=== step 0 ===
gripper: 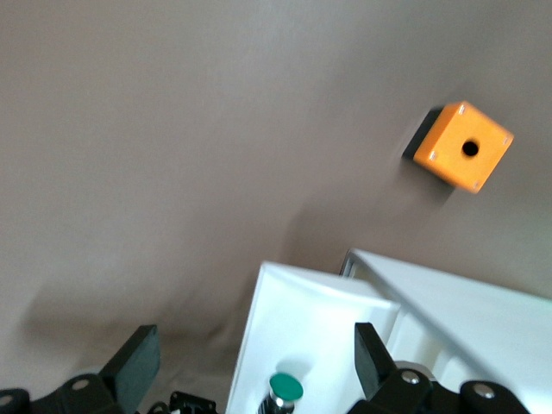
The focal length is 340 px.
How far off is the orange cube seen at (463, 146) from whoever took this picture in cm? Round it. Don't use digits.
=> Thirty-eight centimetres.
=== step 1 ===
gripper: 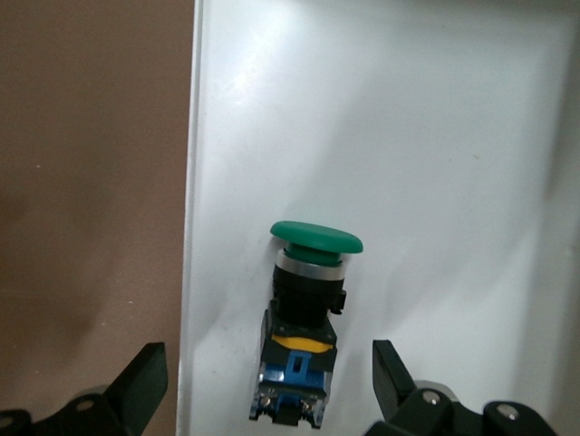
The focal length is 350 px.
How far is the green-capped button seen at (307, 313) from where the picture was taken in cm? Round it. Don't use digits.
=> Fourteen centimetres.
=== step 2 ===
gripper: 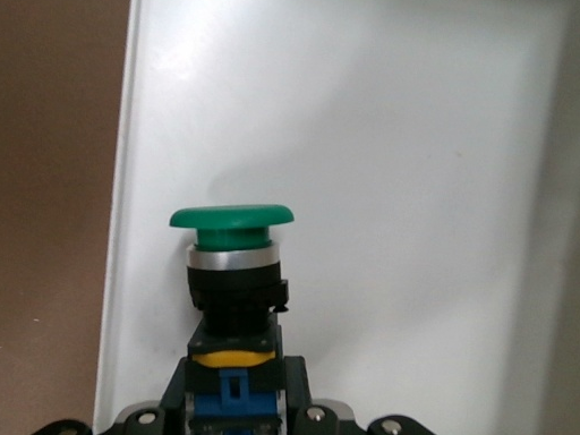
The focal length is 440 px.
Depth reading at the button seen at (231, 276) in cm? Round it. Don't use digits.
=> Twelve centimetres.
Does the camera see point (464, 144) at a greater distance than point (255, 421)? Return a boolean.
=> True
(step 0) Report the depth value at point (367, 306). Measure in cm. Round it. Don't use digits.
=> Thirty-five centimetres.
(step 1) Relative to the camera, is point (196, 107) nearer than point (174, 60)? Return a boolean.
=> True
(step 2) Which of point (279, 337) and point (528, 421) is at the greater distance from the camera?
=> Point (528, 421).
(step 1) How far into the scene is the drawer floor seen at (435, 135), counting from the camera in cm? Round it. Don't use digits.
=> Eighteen centimetres.
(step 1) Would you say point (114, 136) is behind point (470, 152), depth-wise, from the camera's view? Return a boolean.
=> True
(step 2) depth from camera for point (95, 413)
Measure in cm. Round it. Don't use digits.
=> Eighteen centimetres.
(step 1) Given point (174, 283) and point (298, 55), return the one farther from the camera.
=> Point (174, 283).
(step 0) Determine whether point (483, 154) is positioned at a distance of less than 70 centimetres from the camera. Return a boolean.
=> True
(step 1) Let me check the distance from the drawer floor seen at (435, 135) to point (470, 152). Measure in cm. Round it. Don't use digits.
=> Two centimetres.
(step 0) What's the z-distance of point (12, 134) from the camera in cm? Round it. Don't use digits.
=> Thirty-eight centimetres.
